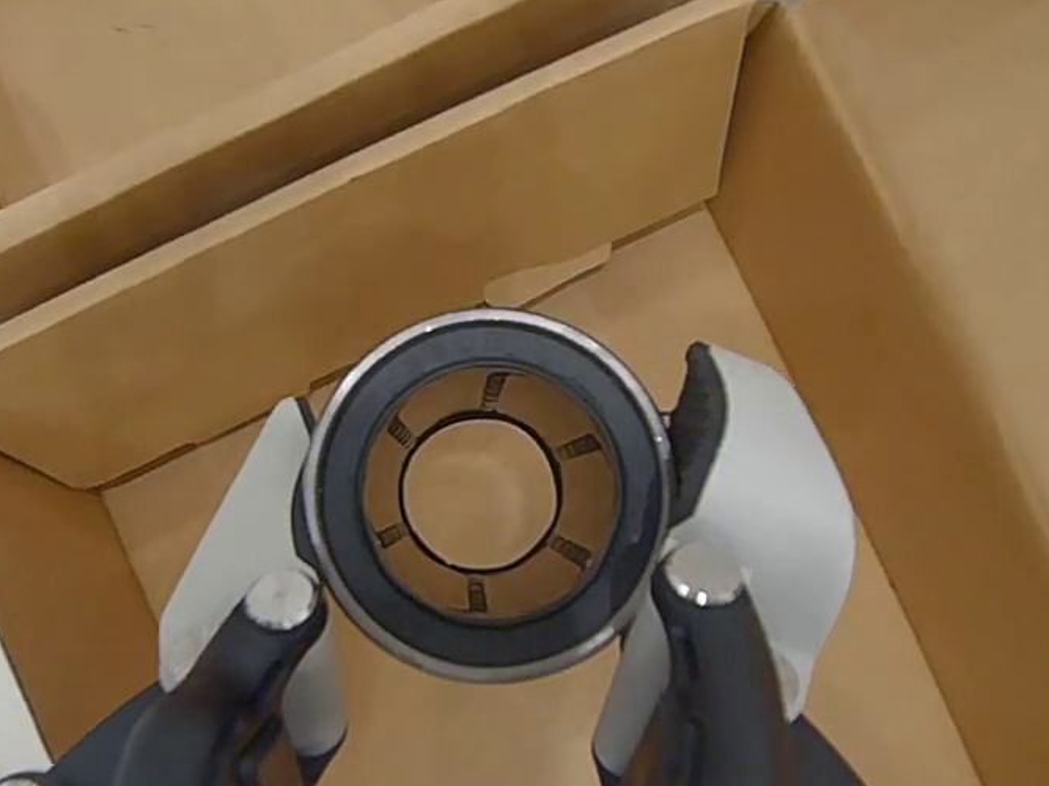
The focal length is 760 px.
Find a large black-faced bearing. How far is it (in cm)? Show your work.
Location: (524, 612)
Edge pixels: (427, 668), (544, 318)
Apparent size = sqrt((544 - 427)^2 + (668 - 318)^2) = 369 px
True size: about 5.3 cm
Distance = focal length * true size / apparent size = 760 * 5.3 / 369 = 10.9 cm
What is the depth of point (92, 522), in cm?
21.4
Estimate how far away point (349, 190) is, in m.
0.158
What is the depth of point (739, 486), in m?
0.093
